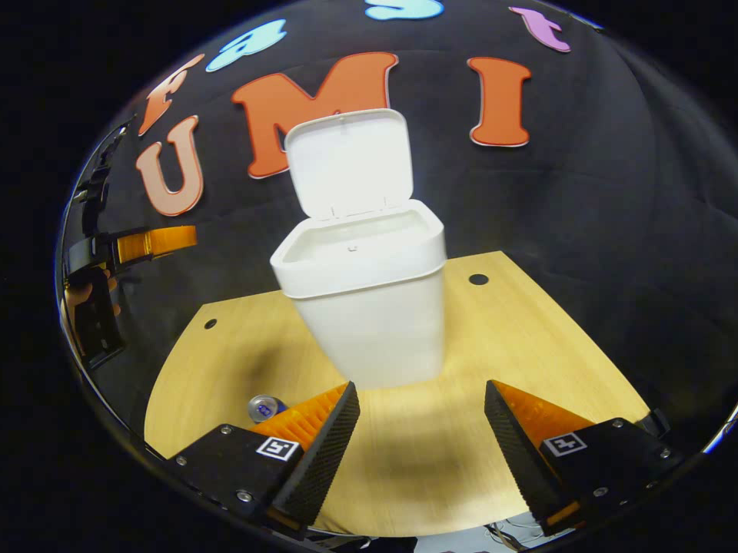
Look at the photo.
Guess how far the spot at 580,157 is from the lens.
Around 388 mm.
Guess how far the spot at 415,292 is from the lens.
Around 260 mm.
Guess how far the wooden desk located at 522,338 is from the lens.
Around 378 mm.
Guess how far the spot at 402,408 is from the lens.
Around 324 mm.
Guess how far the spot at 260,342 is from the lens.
Around 537 mm.
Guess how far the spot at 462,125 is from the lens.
Around 411 mm.
